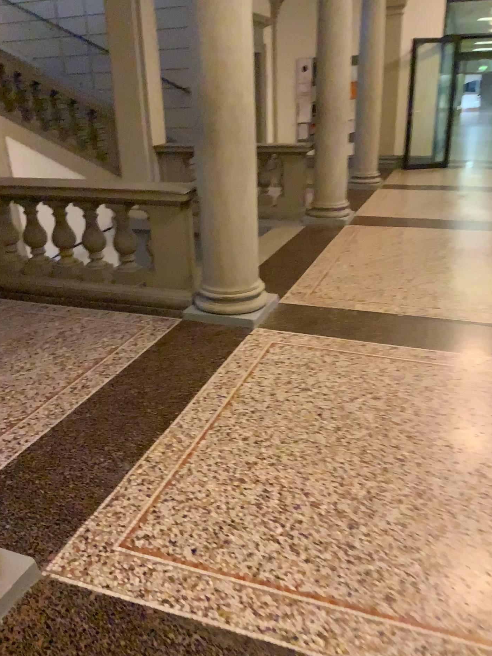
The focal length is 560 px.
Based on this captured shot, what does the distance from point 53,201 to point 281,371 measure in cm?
226

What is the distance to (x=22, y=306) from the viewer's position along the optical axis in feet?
13.9

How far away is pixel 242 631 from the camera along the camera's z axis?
162 centimetres

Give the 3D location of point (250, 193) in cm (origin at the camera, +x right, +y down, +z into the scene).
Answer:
(3, -87, 358)

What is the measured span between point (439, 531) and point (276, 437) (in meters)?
0.81

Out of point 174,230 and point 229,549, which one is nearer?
point 229,549

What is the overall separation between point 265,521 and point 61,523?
0.74 m

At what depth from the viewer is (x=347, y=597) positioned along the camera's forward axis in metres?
1.71

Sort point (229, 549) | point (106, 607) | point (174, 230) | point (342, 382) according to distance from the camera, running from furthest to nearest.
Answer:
point (174, 230) → point (342, 382) → point (229, 549) → point (106, 607)

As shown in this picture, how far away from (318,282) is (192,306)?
1.12m

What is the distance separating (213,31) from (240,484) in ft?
8.15

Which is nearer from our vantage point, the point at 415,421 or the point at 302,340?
the point at 415,421

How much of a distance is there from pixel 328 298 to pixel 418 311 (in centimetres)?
64

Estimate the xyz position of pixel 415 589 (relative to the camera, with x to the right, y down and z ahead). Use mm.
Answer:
(523, 806, 1728)

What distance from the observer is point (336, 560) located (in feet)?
6.05

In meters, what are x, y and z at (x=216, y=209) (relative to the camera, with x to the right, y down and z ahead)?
(-0.19, -0.75, 3.54)

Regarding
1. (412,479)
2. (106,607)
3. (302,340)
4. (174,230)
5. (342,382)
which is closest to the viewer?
(106,607)

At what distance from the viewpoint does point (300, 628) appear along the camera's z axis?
1.62 metres

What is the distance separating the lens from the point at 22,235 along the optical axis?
445cm

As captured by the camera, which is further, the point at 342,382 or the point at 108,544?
the point at 342,382

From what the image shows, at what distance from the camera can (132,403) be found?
2.82 meters

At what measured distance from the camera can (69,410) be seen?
9.06 feet

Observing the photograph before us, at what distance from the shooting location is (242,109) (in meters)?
3.35
